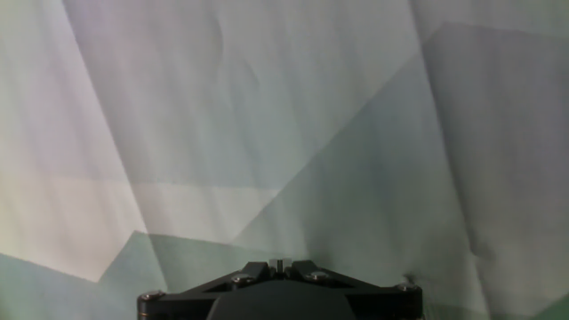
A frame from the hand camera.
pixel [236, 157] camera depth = 278mm.
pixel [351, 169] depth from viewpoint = 268mm.
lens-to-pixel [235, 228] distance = 288mm.
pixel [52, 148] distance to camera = 297mm.
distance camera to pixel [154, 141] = 285mm.
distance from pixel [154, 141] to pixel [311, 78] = 120mm.
